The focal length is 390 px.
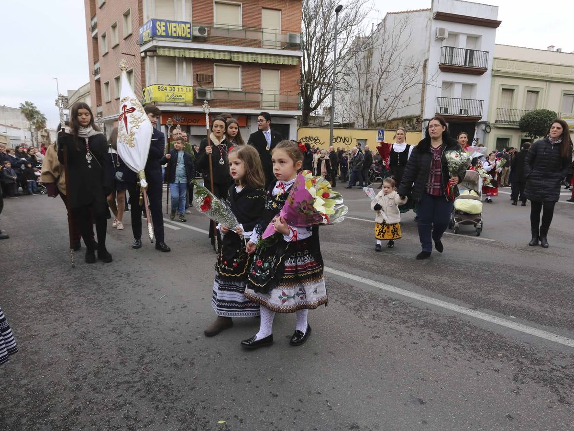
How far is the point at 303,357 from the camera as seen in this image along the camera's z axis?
9.55 ft

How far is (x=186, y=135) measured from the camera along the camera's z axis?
29.0ft

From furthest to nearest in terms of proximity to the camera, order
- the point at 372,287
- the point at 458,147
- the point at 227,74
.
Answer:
the point at 227,74 → the point at 458,147 → the point at 372,287

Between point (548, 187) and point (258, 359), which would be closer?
point (258, 359)

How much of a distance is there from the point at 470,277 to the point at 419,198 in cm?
126

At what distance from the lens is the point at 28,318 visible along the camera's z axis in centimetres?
366

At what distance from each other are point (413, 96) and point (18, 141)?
210 feet

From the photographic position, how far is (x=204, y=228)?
25.1 ft

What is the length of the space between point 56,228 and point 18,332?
495 centimetres

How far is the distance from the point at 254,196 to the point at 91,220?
3.32 meters

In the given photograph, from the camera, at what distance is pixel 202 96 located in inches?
933

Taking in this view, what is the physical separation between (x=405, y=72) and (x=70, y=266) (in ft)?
94.3

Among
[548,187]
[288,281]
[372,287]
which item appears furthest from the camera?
[548,187]

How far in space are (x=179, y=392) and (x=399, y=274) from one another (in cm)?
321

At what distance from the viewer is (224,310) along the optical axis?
3.28 m

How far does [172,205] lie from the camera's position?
871 centimetres

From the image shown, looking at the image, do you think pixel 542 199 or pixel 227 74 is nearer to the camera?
pixel 542 199

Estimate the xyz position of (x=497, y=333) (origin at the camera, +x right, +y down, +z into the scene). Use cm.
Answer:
(181, 101, 332)

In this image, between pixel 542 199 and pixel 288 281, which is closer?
pixel 288 281

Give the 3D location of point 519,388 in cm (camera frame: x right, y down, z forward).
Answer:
(152, 113, 253)

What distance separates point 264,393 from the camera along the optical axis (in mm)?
2489

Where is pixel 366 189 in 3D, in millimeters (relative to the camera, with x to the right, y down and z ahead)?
(1253, -401, 6113)

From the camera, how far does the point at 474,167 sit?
740cm
